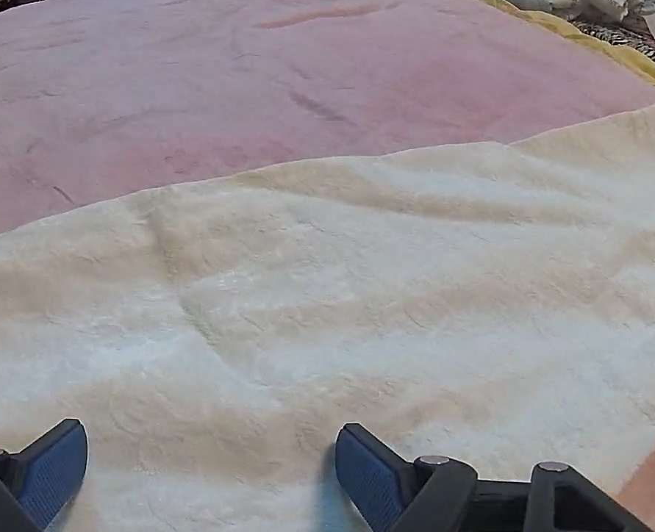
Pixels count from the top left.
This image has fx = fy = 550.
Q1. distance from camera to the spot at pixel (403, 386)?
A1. Around 6.8 inches

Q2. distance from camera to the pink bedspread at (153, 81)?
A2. Around 14.5 inches

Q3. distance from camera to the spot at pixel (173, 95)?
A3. Around 13.9 inches

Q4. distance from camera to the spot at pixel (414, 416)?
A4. Around 6.4 inches

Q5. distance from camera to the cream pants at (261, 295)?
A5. Around 7.9 inches

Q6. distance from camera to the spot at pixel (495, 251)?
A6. Around 9.2 inches

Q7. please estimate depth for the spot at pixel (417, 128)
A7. Around 13.2 inches

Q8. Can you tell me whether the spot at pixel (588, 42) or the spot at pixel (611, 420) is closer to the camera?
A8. The spot at pixel (611, 420)

